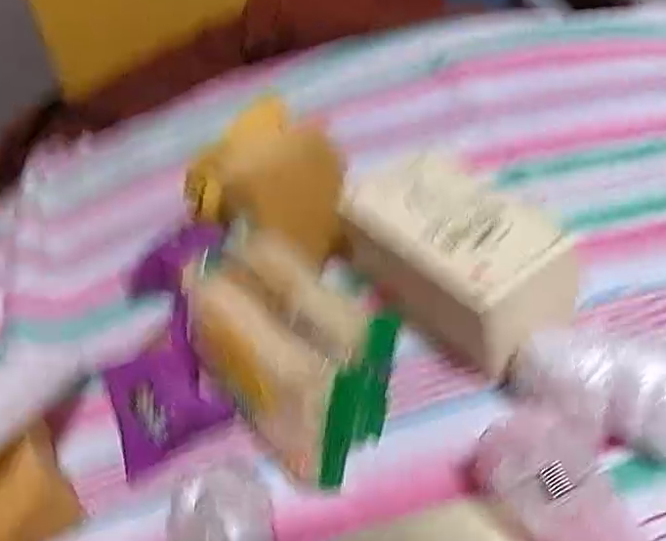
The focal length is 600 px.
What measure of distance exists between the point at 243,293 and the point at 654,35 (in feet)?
1.208

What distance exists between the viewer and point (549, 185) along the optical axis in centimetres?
30.9

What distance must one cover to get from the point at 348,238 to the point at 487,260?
0.254 feet

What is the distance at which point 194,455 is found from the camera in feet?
0.827

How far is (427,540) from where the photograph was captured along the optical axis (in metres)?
0.161

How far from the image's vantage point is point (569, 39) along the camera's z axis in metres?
0.398

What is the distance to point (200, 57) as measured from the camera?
0.779 metres

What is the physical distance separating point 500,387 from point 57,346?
0.828 ft

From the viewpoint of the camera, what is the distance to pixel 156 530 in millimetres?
232

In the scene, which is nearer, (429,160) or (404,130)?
(429,160)

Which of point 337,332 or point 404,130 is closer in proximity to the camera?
point 337,332

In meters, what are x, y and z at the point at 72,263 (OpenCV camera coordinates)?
(-0.175, -0.015, 0.382)

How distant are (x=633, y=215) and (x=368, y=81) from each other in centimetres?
21.5

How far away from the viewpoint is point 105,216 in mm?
406

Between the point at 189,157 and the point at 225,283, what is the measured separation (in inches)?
7.79

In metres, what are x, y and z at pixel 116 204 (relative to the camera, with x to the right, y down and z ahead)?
(-0.154, -0.054, 0.411)

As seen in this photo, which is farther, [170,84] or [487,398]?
[170,84]

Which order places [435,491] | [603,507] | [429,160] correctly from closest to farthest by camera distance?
[603,507] < [435,491] < [429,160]

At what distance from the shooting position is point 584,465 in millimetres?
167

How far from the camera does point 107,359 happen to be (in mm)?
312

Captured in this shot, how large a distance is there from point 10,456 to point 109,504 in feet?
0.174

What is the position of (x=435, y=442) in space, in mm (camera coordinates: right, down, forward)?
(39, 67, 224)

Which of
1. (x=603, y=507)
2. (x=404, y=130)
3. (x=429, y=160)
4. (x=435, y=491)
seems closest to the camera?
(x=603, y=507)
